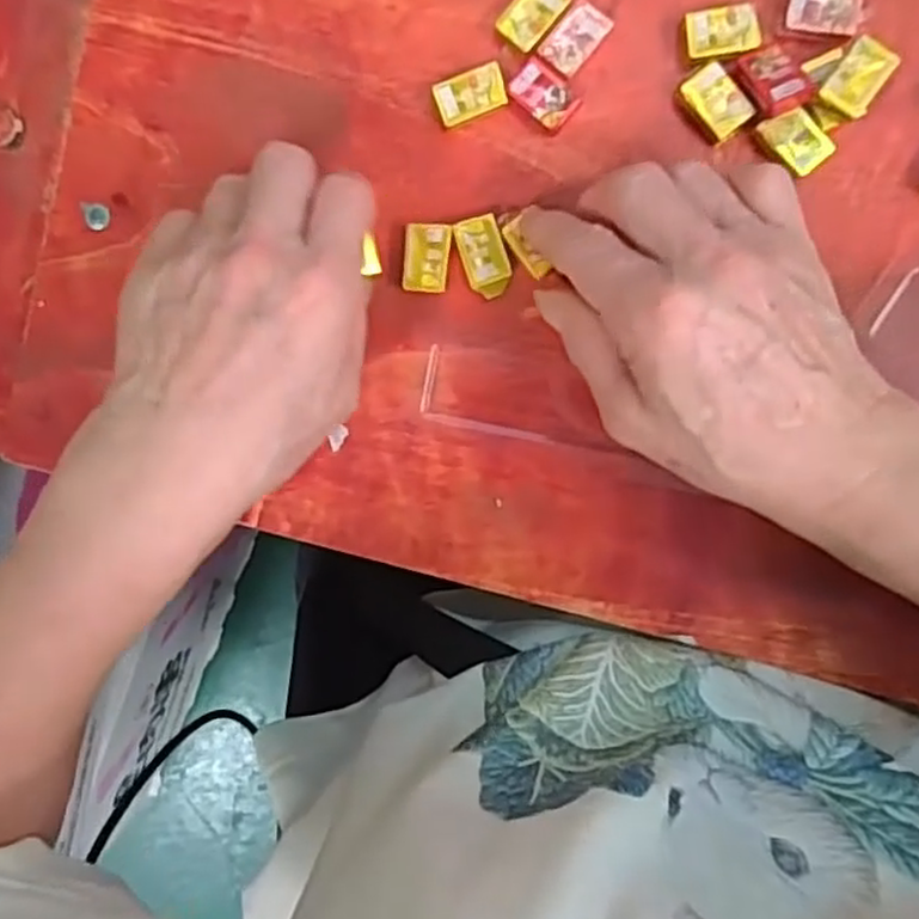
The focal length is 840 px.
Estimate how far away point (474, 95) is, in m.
0.32
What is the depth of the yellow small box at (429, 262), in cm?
32.6
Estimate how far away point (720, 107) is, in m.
0.31
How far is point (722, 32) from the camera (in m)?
0.31
